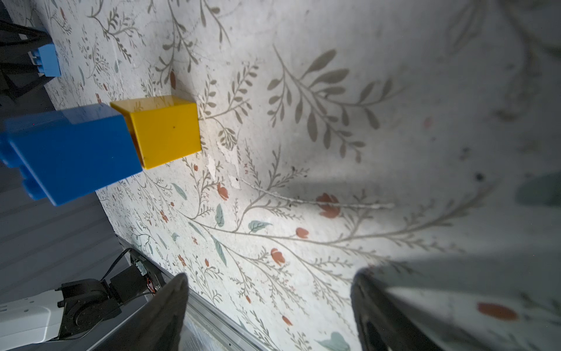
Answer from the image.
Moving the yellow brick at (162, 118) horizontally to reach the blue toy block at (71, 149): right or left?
left
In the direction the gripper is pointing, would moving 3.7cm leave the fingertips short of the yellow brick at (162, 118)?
yes
